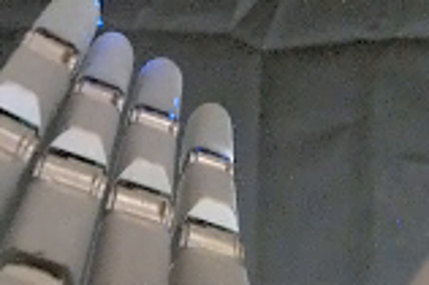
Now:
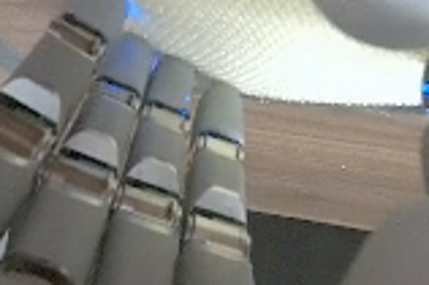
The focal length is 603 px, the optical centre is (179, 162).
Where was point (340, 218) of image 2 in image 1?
out of view
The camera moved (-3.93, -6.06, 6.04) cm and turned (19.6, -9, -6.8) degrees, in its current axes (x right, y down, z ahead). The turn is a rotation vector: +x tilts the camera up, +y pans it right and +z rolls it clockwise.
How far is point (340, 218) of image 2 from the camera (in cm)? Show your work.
In image 1: out of view, so can't triangulate
Estimated depth ≈ 45.2 cm
